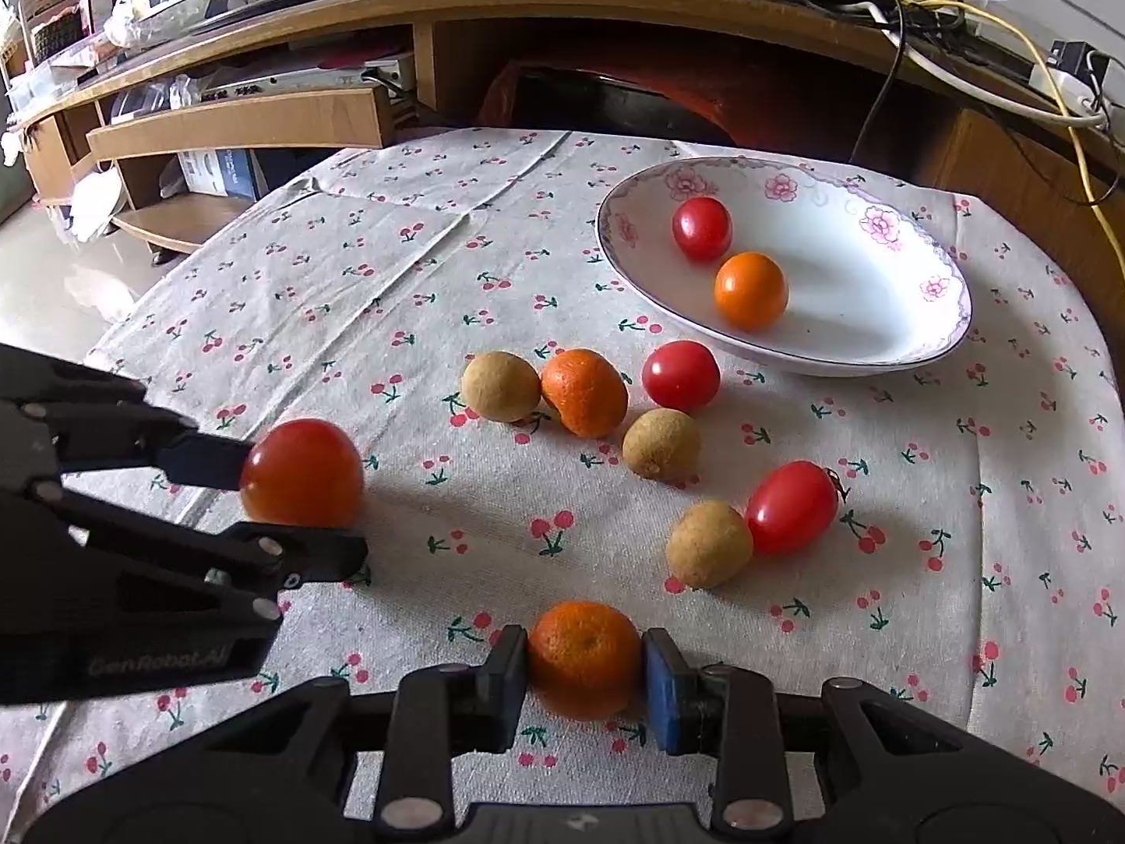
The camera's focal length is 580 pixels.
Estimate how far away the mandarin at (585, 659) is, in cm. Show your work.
Actual size ~ 2.8 cm
Endpoints: (585, 600), (585, 720)
Apparent size = 720 - 600 = 120 px
Distance = focal length * actual size / apparent size = 580 * 2.8 / 120 = 13.5 cm
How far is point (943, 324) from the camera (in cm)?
21.1
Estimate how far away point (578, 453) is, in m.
0.207
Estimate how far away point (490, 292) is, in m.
0.261
